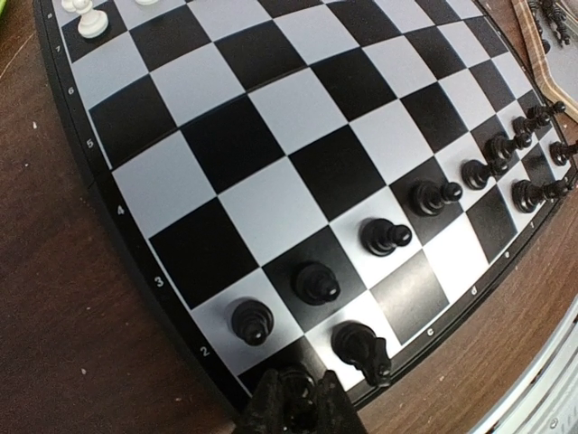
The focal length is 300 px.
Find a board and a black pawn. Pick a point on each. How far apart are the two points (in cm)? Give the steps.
Board: pixel (241, 133), depth ≈ 11.6 cm
Black pawn: pixel (251, 320), depth ≈ 10.1 cm
Difference in the image plane ≈ 7.0 cm
Depth difference = 11.6 − 10.1 = 1.5 cm
Straight-line distance = √(difference in the image plane² + depth difference²) = √(7.0² + 1.5²) = 7.2 cm
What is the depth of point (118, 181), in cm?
10.5
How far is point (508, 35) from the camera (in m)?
0.184
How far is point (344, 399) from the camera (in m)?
0.073
